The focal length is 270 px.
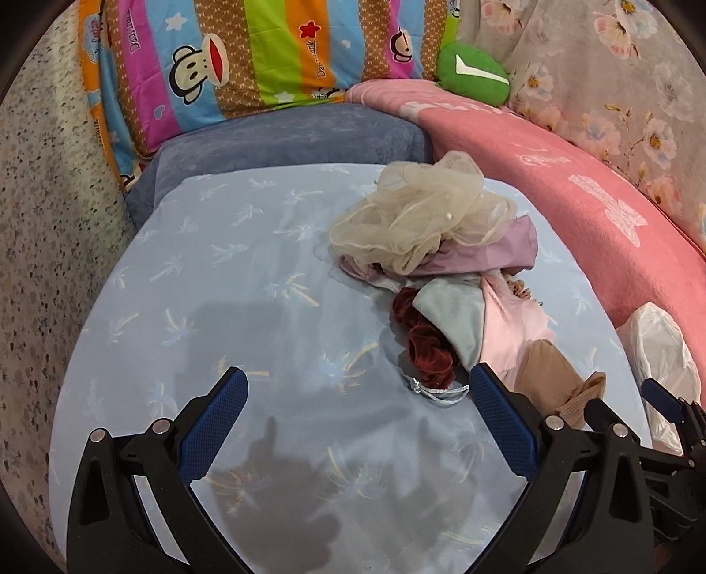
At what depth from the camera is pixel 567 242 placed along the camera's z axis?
40.5 centimetres

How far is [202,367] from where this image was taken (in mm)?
193

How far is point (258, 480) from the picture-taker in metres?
0.142

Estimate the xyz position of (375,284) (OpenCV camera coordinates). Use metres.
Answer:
(0.015, -0.004, 0.254)

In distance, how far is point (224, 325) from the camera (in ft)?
0.724

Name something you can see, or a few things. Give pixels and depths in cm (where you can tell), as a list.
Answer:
- dark red scrunchie (428, 349): 17.5 cm
- striped monkey-print pillow (230, 66)
- blue cushion (291, 137): 55.1 cm
- speckled wall (49, 212)

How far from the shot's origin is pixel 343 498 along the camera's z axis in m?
0.140

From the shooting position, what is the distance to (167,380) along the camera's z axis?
0.180m

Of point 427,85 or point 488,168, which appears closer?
point 488,168

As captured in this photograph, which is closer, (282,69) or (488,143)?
(488,143)

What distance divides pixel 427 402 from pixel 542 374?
9.8cm

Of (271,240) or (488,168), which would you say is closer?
(271,240)

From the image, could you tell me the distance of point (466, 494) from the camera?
0.454 feet

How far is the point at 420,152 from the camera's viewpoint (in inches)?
26.99

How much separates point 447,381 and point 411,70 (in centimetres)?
118.4

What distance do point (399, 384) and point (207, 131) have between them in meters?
0.821

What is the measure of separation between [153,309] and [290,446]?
20.1cm

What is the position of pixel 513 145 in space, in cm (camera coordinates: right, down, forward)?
(35.2, -32.6, 48.4)
